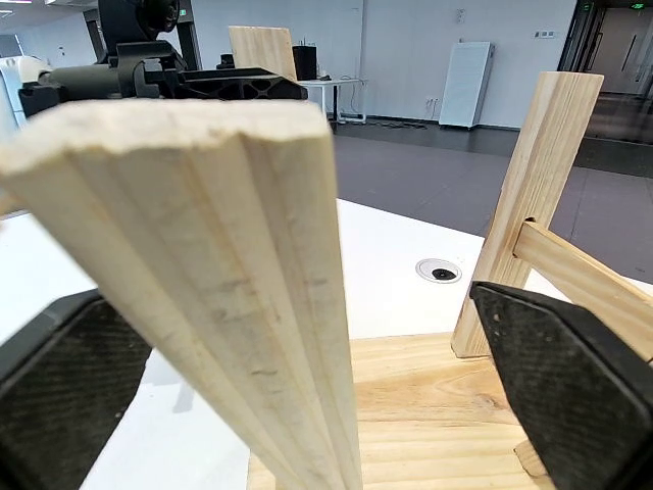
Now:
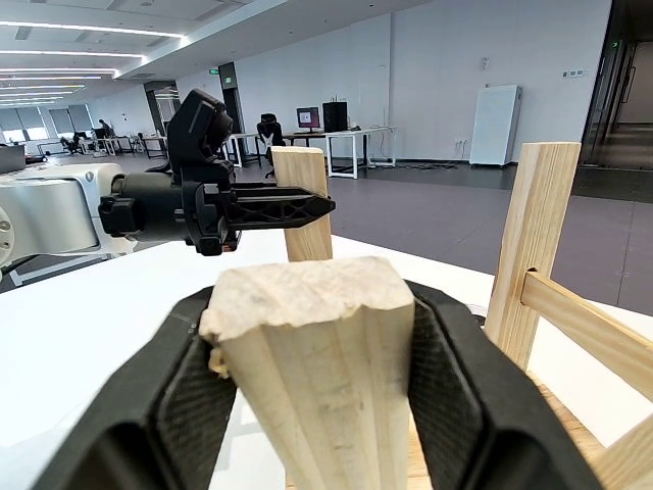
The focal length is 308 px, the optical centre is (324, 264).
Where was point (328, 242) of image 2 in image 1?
hidden
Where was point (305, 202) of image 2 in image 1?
moved
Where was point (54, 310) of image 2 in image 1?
out of view
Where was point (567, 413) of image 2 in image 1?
hidden
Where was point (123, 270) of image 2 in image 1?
hidden
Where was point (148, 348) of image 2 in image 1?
on the gripper
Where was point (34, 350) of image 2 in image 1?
out of view
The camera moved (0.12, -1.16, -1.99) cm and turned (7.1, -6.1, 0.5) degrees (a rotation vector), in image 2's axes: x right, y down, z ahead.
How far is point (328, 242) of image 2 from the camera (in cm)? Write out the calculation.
Match in image 1: hidden, so can't triangulate
Depth ≈ 24.1 cm
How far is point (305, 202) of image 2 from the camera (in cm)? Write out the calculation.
Match in image 1: it moved, so can't triangulate
Depth ≈ 21.7 cm
